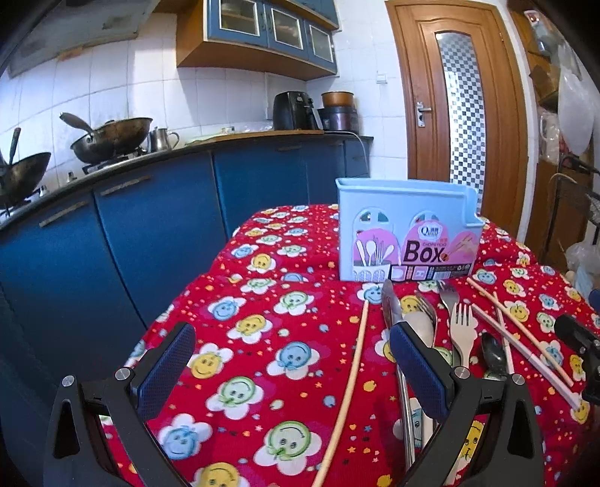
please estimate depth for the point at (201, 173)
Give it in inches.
25 inches
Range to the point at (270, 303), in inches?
9 inches
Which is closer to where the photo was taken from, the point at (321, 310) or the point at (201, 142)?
The point at (321, 310)
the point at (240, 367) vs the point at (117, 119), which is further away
The point at (117, 119)
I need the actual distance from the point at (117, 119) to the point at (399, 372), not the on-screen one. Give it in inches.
49 inches
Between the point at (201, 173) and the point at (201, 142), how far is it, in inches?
4 inches
